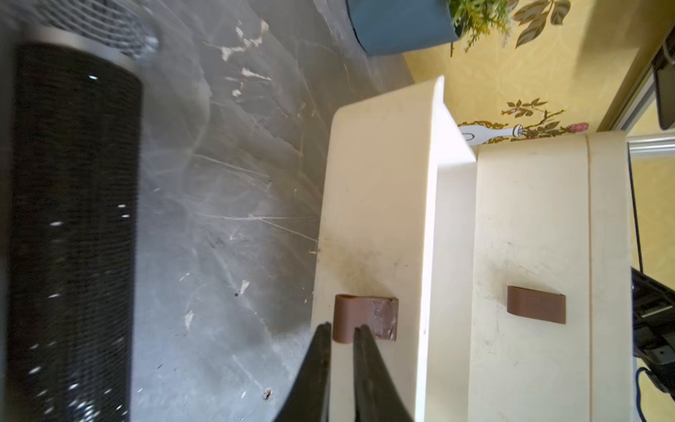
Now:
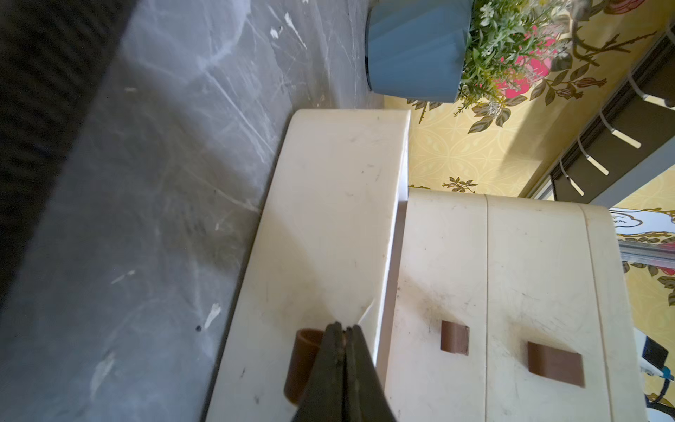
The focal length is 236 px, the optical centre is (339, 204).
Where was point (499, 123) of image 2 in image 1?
[557, 22]
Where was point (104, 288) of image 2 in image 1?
[177, 283]
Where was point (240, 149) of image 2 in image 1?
[233, 186]
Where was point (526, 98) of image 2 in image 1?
out of view
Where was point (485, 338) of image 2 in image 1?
[473, 284]
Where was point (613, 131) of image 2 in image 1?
out of view
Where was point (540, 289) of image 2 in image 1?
[529, 237]
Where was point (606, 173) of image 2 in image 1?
out of view
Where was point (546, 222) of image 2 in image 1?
[543, 165]
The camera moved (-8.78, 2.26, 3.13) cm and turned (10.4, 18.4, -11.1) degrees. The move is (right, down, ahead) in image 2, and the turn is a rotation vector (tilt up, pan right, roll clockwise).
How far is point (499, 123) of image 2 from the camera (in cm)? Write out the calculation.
In image 1: (557, 22)
Lens distortion: small, but non-square pixels can throw off triangulation
Estimated depth ≈ 50.7 cm
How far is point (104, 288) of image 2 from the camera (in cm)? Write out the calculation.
In image 1: (177, 283)
Lens distortion: small
With the camera's turn undone = (177, 283) rotated by (-10.4, -18.4, 11.1) degrees = (-25, 318)
Parallax in x = -25 - 104 = -129 px
Pixels from centre = -25 - 339 = -364 px
Depth = (focal length * move right - pixels from centre * move ahead) / parallax = (236 * (-8.78) - (-364) * 3.13) / (-129) = (-2072.08 - (-1139.32)) / (-129) = -932.76 / (-129) = 7.2 cm
